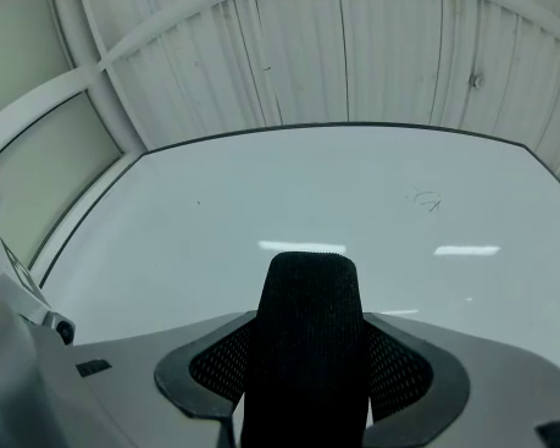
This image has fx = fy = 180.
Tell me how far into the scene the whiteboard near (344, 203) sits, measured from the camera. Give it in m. 0.226 metres
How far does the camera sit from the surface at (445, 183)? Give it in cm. 20.7 centimetres
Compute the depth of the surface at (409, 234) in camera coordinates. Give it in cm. 17.3 centimetres
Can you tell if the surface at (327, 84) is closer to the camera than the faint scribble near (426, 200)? No
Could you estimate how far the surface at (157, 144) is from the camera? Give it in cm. 175.9 centimetres
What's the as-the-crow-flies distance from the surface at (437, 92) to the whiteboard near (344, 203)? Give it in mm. 1724 millimetres
